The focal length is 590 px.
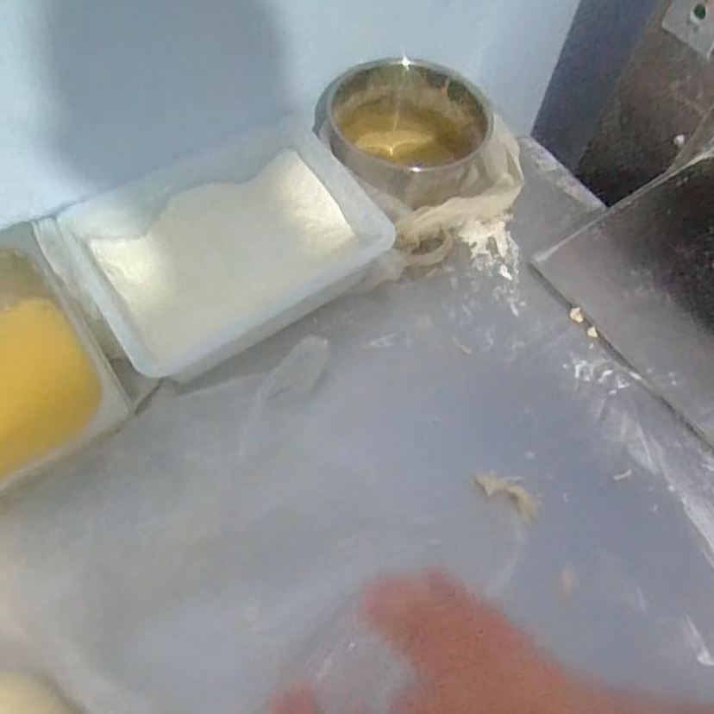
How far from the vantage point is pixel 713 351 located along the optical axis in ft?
2.300

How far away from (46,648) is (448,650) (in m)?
0.356

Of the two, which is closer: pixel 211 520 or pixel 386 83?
pixel 211 520

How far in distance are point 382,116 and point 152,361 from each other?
45.1cm

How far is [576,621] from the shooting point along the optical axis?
0.567m

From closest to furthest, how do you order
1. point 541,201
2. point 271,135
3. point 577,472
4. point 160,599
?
point 160,599 → point 577,472 → point 271,135 → point 541,201

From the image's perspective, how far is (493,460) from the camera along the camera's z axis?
2.110ft

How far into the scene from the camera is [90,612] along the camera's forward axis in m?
0.514

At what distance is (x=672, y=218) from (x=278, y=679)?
723 mm

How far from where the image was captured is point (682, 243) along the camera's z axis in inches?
30.15

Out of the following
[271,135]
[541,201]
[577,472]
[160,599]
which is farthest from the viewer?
[541,201]

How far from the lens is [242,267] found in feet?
2.273

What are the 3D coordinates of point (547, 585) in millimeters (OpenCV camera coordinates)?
(187, 225, 581)

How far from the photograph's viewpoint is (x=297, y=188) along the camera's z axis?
2.407ft

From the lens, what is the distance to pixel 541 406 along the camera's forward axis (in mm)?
667

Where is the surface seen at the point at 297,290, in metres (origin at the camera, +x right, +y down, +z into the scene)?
(-0.066, -0.075, 0.661)

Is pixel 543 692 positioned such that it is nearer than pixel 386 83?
Yes

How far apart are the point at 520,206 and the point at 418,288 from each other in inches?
8.22

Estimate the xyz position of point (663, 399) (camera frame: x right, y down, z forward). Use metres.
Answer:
(0.353, 0.049, 0.680)

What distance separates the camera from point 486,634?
1.838 feet

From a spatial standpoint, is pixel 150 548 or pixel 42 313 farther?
pixel 42 313

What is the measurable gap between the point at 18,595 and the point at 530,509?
1.616 feet

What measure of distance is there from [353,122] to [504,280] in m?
0.288
